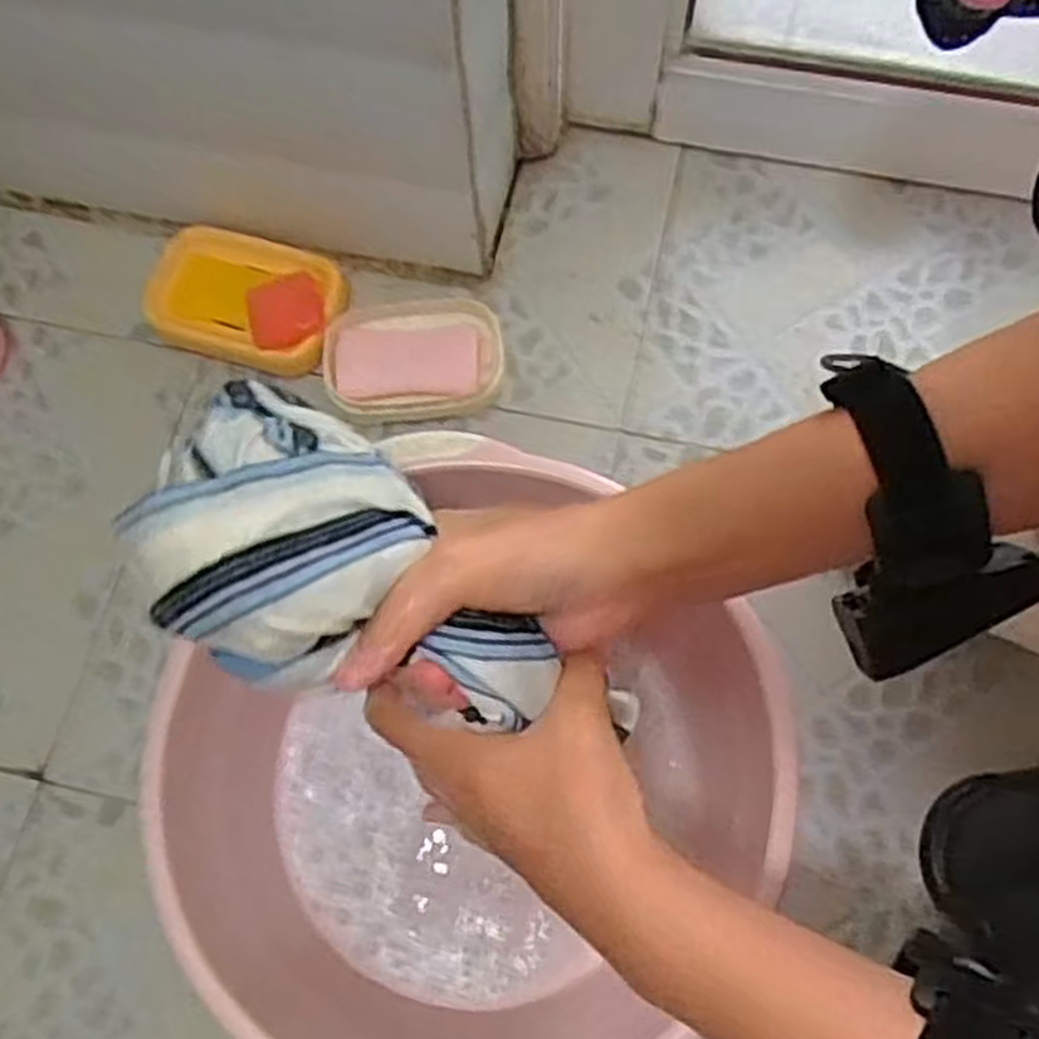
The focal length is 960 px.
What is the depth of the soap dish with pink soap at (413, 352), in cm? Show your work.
Edge pixels: (321, 369), (504, 353)
Actual size ~ 12.4 cm
Size in the image = sqrt((504 - 321)**2 + (369 - 353)**2) = 184 px
Depth = focal length * actual size / size in the image = 960 * 12.4 / 184 = 64.7 cm
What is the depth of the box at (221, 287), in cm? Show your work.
Edge pixels: (156, 264), (341, 314)
Actual size ~ 13.2 cm
Size in the image = sqrt((341 - 156)**2 + (314 - 264)**2) = 192 px
Depth = focal length * actual size / size in the image = 960 * 13.2 / 192 = 66.0 cm
